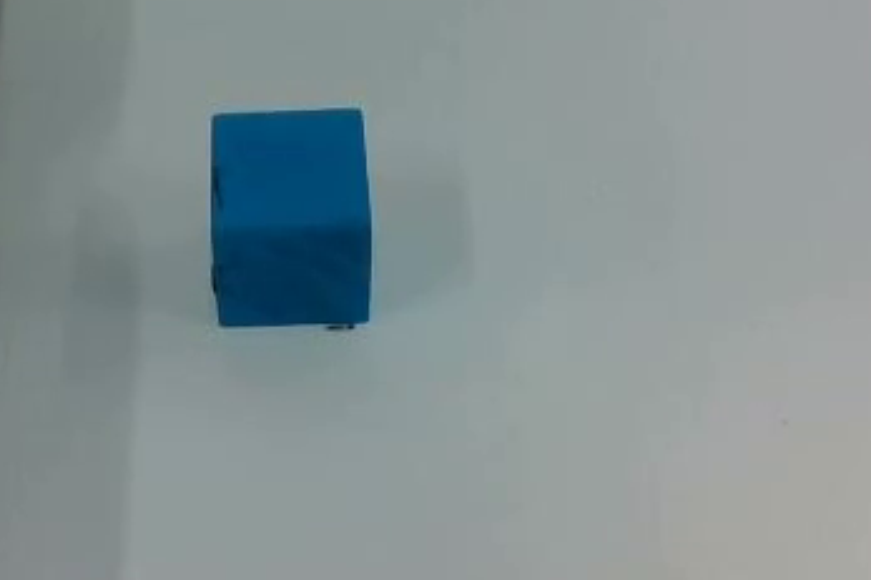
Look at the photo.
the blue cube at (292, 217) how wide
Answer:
Around 4.7cm across.
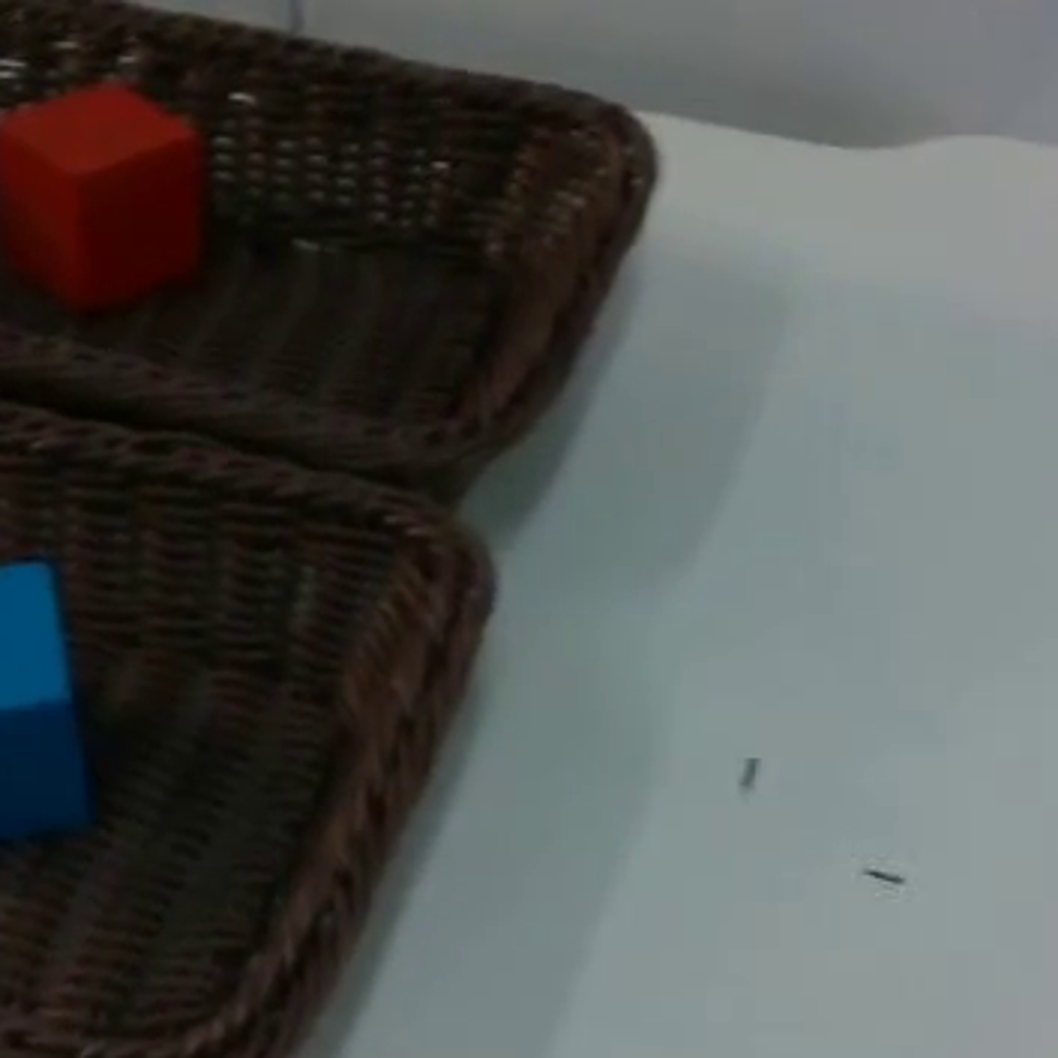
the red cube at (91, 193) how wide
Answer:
Around 7.1cm across.
